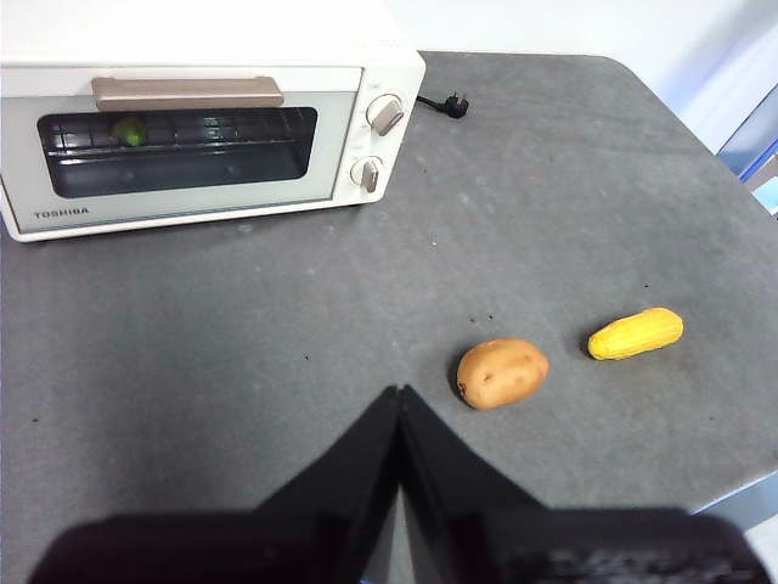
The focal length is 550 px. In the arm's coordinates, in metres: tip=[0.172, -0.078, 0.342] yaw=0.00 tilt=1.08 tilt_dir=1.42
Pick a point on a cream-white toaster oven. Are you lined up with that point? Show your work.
Cream-white toaster oven: at (174, 145)
Spot straight below the gripper: below the picture
Gap right in the picture ≈ -0.143 m
Gap up in the picture ≈ 0.343 m
Picture right, in the arm's axes = (cos(yaw), sin(yaw)) = (cos(0.00), sin(0.00)) = (1.000, 0.000)
Picture up, in the arm's axes = (-sin(yaw), cos(yaw)) = (0.000, 1.000)
Move = gap right × picture right + gap up × picture up = -0.143 × (1.000, 0.000) + 0.343 × (0.000, 1.000) = (-0.143, 0.343) m
Target = tip + move = (0.172, -0.078) + (-0.143, 0.343) = (0.029, 0.265) m
Length of the move = √((-0.143)² + 0.343²) = 0.372 m
Lined up (within 0.02 m)? 0.372 ≥ 0.02, so no
